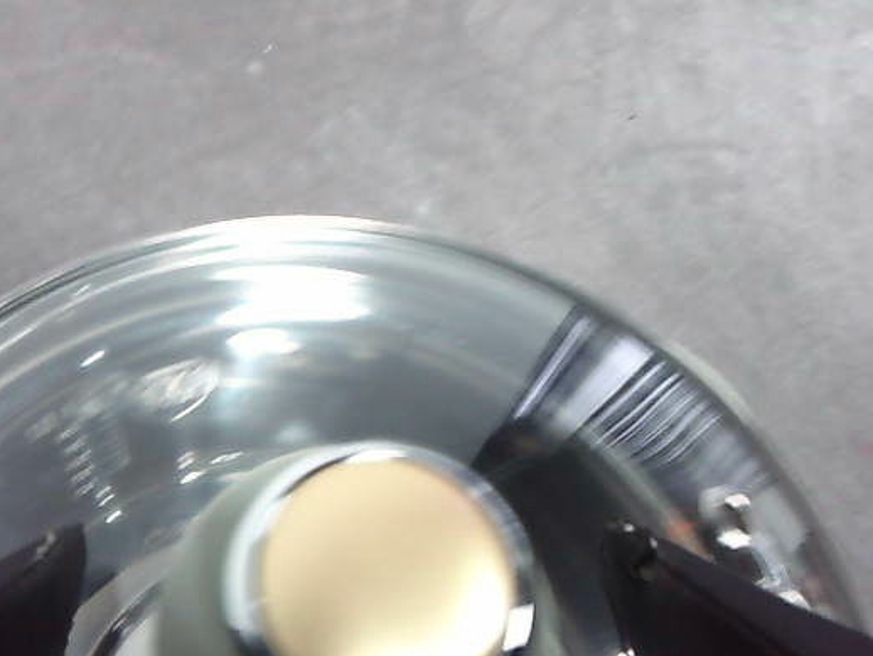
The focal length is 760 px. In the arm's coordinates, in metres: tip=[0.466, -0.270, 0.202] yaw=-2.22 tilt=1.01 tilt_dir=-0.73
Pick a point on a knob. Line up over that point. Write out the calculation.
Knob: pixel (376, 596)
Spot straight below the gripper: (345, 545)
Error right in the picture ≈ 0.003 m
Error up in the picture ≈ -0.014 m
Picture right, in the arm's axes = (cos(yaw), sin(yaw)) = (cos(-2.22), sin(-2.22)) = (-0.605, -0.797)
Picture up, in the arm's axes = (-sin(yaw), cos(yaw)) = (0.797, -0.605)
Move = error right * picture right + error up * picture up = 0.003 * (-0.605, -0.797) + (-0.014) * (0.797, -0.605) = (-0.013, 0.006) m
New position = tip + move = (0.466, -0.270) + (-0.013, 0.006) = (0.453, -0.264) m
Length of the move = sqrt((-0.013)^2 + 0.006^2) = 0.014 m
Already lined up (within 0.02 m)? 0.014 < 0.02, so yes
